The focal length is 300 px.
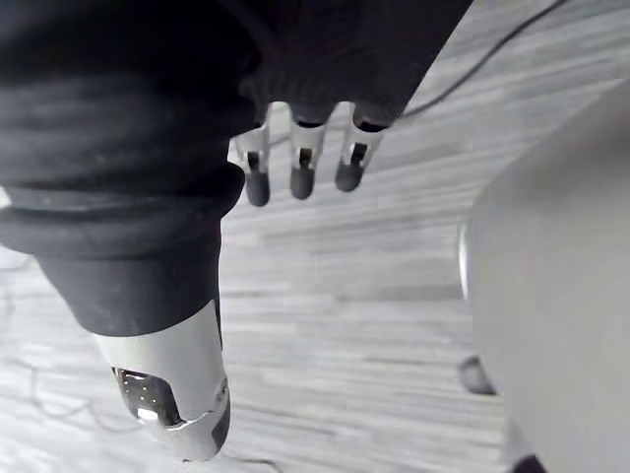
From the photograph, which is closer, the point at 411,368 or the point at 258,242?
the point at 411,368

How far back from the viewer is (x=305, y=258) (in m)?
0.716

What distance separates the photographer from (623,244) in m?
0.130

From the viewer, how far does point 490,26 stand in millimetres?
531

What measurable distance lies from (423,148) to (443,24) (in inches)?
22.59

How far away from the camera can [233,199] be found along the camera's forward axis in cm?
6.8

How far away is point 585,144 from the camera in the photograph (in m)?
0.162

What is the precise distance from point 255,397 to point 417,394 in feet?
1.380

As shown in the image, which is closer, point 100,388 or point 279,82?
point 279,82

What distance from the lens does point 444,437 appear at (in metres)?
0.591

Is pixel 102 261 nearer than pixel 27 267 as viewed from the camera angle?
Yes

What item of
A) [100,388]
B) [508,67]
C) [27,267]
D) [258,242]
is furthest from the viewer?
[27,267]

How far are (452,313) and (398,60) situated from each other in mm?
592

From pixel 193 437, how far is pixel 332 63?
0.331 ft

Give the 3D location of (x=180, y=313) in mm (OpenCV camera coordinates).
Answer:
(-28, 15, 65)

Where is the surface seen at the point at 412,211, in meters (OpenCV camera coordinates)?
(0.214, -0.071, 0.602)

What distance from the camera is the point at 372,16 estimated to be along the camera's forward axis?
6.4cm

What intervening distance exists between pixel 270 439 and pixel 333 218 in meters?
0.601

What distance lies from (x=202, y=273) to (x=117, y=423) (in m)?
1.363

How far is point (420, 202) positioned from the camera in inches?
23.40

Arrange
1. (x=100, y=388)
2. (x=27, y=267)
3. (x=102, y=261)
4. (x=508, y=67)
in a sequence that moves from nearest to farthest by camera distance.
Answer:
(x=102, y=261)
(x=508, y=67)
(x=100, y=388)
(x=27, y=267)

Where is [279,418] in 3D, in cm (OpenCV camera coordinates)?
(-7.4, 44.2, 76.0)

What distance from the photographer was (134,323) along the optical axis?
6.1 cm
